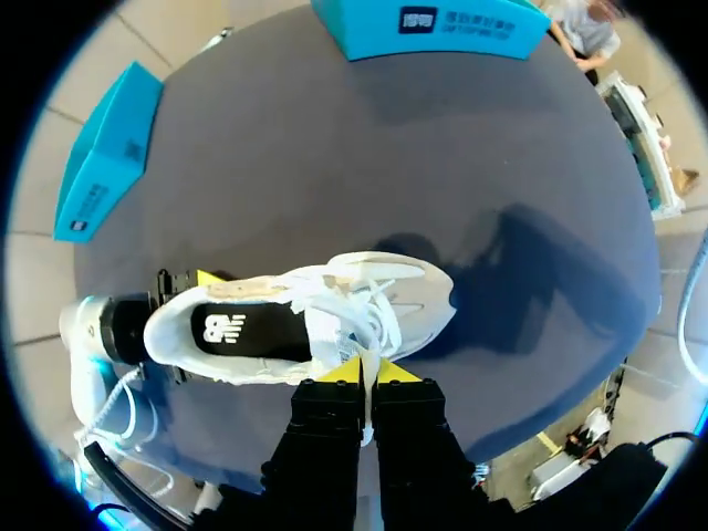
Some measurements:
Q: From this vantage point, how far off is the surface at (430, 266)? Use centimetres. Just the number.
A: 18.6
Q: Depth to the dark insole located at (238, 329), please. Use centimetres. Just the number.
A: 20.3
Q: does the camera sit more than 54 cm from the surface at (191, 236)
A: no
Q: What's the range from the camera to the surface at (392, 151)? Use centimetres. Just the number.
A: 23.9
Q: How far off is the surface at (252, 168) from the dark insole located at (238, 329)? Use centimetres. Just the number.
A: 18.9
